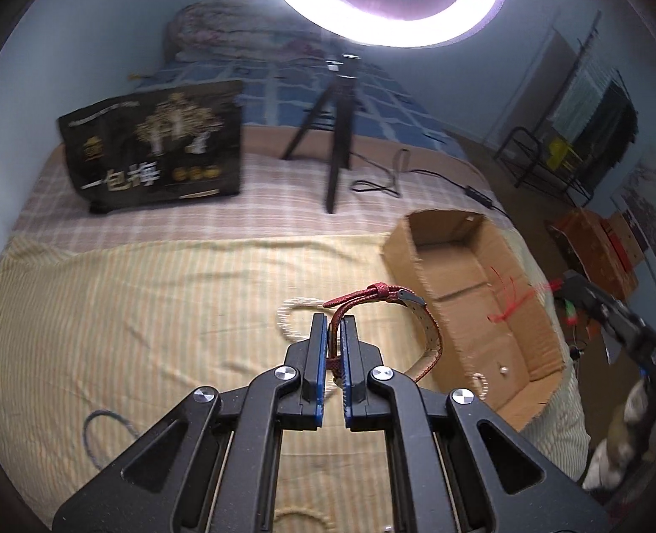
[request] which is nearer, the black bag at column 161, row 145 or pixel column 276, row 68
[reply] The black bag at column 161, row 145.
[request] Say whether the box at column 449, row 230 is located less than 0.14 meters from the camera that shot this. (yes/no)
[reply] No.
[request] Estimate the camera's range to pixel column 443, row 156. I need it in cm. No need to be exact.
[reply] About 54 centimeters.
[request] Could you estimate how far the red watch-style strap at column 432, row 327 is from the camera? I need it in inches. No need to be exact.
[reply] About 5 inches.
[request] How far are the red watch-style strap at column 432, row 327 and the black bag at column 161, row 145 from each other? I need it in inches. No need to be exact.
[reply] About 12 inches.
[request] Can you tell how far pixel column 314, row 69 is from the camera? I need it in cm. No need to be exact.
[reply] About 77 centimeters.
